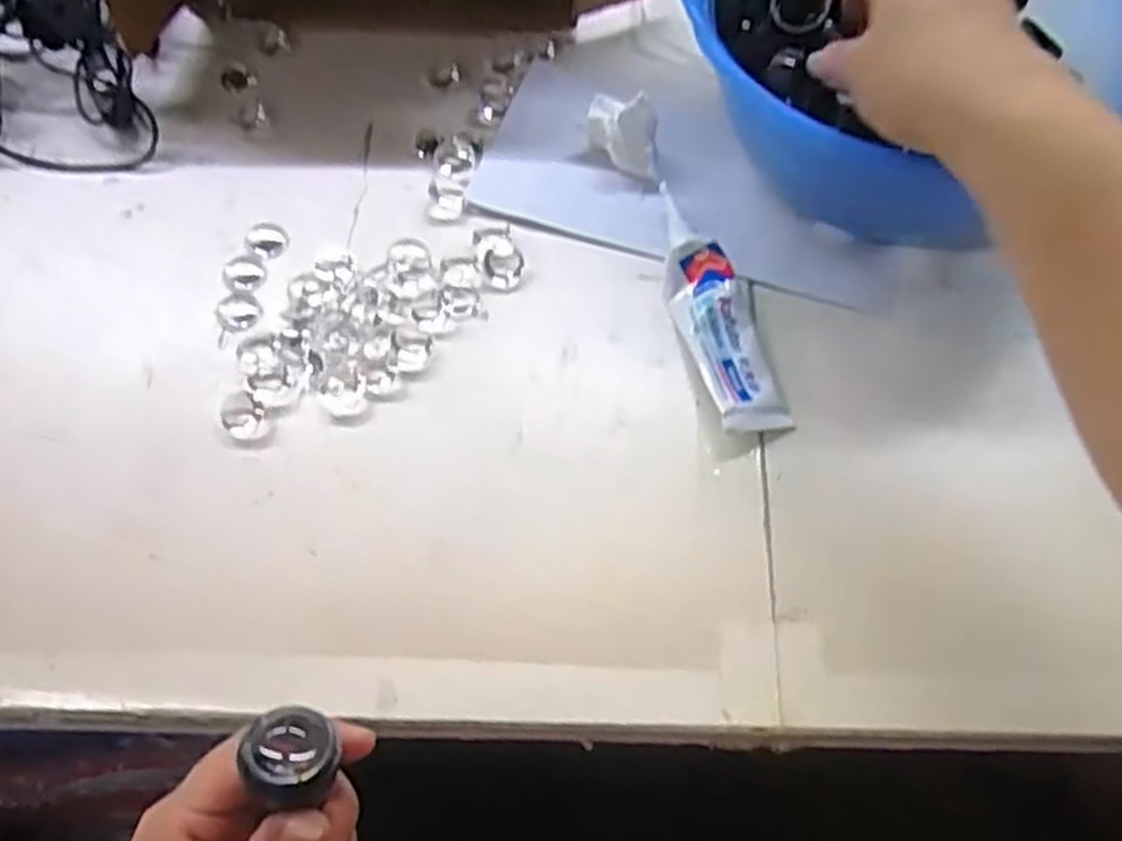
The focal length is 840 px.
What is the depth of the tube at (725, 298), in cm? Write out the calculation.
Opposite edges: (663, 182), (747, 435)
True size ~ 13.3 cm
Size in pixels = sqrt((747 - 663)**2 + (435 - 182)**2) = 267 px
Depth = focal length * true size / size in pixels = 840 * 13.3 / 267 = 41.8 cm
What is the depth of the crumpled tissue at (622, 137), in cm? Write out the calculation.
Opposite edges: (641, 93), (641, 182)
True size ~ 4.8 cm
Size in pixels = 182 - 93 = 89 px
Depth = focal length * true size / size in pixels = 840 * 4.8 / 89 = 45.3 cm
